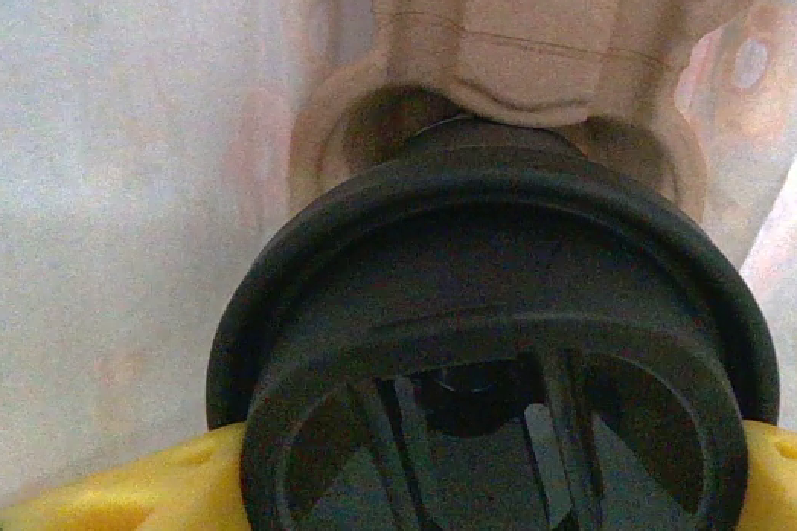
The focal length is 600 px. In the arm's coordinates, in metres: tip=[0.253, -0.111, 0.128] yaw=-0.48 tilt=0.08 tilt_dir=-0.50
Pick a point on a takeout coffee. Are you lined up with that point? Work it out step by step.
Takeout coffee: pixel (485, 388)
Spot straight below the gripper: (495, 457)
Error right in the image ≈ -0.002 m
Error up in the image ≈ 0.018 m
Image right, in the arm's axes = (cos(yaw), sin(yaw)) = (cos(-0.48), sin(-0.48)) = (0.887, -0.462)
Image up, in the arm's axes = (-sin(yaw), cos(yaw)) = (0.462, 0.887)
Move = error right × image right + error up × image up = -0.002 × (0.887, -0.462) + 0.018 × (0.462, 0.887) = (0.007, 0.017) m
Target = tip + move = (0.253, -0.111) + (0.007, 0.017) = (0.260, -0.094) m
Length of the move = √(0.007² + 0.017²) = 0.018 m
Lined up (within 0.02 m)? 0.018 < 0.02, so yes
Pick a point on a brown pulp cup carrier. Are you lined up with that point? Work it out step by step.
Brown pulp cup carrier: pixel (531, 6)
Spot straight below the gripper: (495, 457)
Error right in the image ≈ 0.015 m
Error up in the image ≈ 0.060 m
Image right, in the arm's axes = (cos(yaw), sin(yaw)) = (cos(-0.48), sin(-0.48)) = (0.887, -0.462)
Image up, in the arm's axes = (-sin(yaw), cos(yaw)) = (0.462, 0.887)
Move = error right × image right + error up × image up = 0.015 × (0.887, -0.462) + 0.060 × (0.462, 0.887) = (0.041, 0.046) m
Target = tip + move = (0.253, -0.111) + (0.041, 0.046) = (0.294, -0.065) m
Length of the move = √(0.041² + 0.046²) = 0.062 m
Lined up (within 0.02 m)? 0.062 ≥ 0.02, so no
